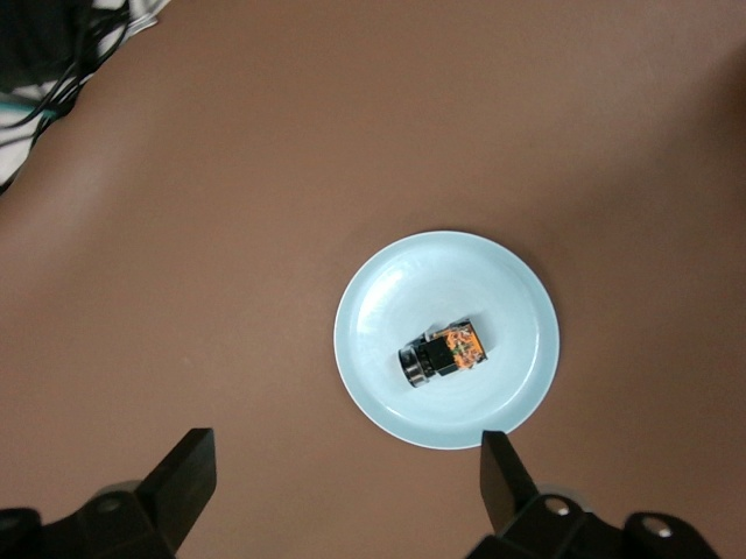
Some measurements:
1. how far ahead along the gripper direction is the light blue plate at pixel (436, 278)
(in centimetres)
22.5 centimeters
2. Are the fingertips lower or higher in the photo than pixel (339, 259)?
lower
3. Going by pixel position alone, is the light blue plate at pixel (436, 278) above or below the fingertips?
above
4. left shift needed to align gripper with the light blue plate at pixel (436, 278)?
no
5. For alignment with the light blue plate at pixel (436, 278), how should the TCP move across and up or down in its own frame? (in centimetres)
6.1 centimeters to the right and 4.7 centimeters up
